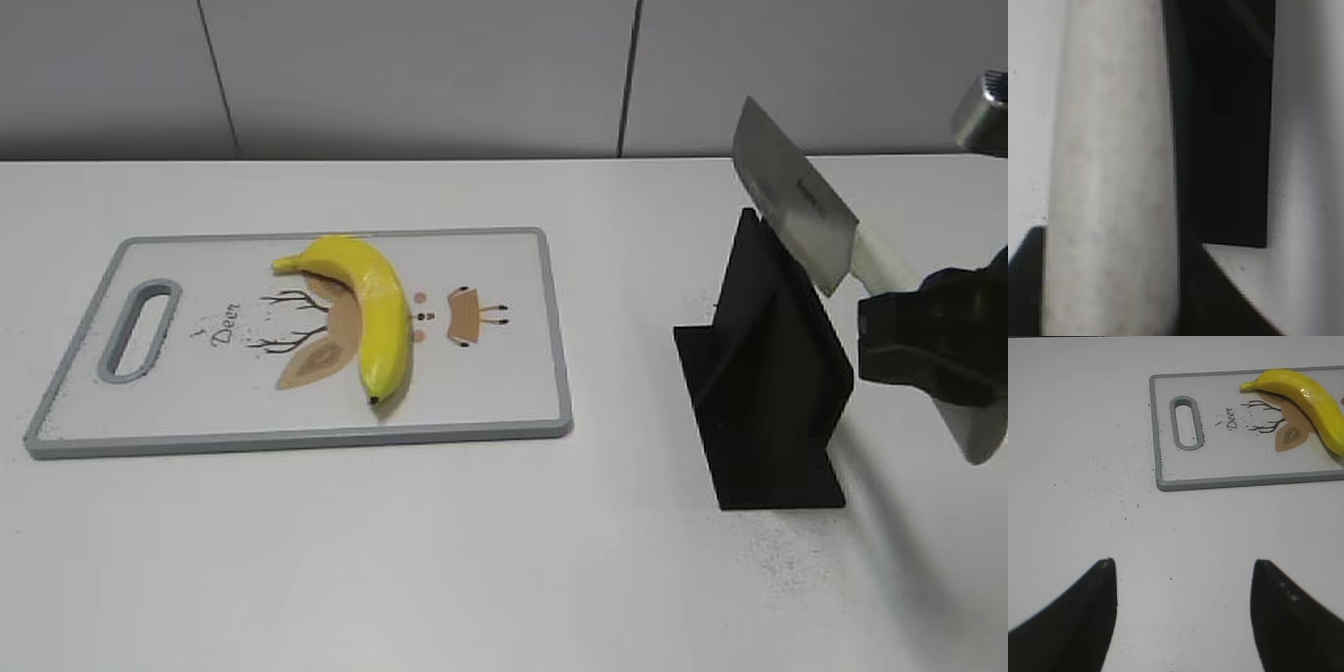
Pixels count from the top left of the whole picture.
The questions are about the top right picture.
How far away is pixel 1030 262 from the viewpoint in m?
0.104

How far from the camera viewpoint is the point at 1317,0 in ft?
0.897

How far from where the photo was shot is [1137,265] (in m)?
0.089

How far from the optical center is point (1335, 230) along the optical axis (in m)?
0.260

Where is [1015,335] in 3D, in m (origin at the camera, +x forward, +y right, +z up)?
(0.084, -0.021, -0.021)

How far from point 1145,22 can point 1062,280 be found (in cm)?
4.0

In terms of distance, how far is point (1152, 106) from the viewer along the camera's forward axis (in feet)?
0.316

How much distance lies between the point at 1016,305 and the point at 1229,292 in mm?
30

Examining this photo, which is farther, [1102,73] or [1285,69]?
[1285,69]

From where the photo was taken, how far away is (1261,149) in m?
0.266

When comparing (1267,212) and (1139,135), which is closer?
(1139,135)

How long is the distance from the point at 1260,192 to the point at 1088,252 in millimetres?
181

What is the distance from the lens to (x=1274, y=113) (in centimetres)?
26.9

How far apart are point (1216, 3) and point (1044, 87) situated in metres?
0.102

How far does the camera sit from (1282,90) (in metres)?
0.270

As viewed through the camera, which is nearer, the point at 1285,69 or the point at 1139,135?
the point at 1139,135

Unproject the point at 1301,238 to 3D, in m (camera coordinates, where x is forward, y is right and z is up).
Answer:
(0.261, 0.048, -0.027)

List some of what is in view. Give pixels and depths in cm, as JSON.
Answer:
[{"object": "black knife stand", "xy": [1229, 58], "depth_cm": 26.7}]
